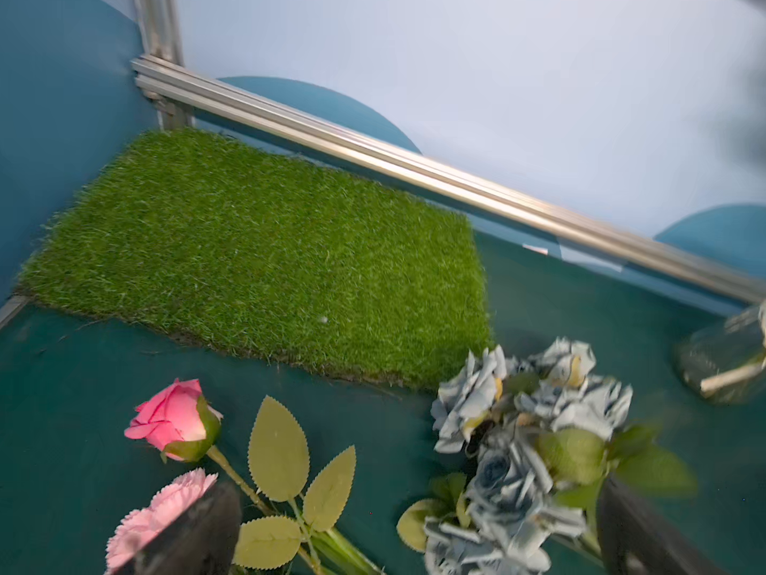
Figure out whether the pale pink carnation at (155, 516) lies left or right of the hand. Easy: left.
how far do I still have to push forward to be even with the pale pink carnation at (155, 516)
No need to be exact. About 0.07m, forward only.
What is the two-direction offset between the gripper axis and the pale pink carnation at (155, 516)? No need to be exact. Go 0.16m left and 0.13m down.
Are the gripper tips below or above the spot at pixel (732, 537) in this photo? The gripper tips appear above the spot at pixel (732, 537) in the photo.
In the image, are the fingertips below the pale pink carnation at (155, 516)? No.
